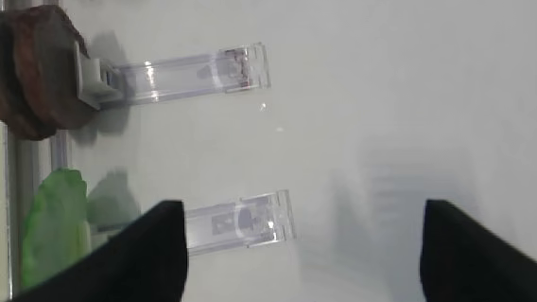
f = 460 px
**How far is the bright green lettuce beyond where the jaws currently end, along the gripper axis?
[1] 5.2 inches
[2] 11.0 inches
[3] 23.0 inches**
1

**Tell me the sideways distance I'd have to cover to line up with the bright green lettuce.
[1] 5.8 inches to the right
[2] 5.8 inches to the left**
2

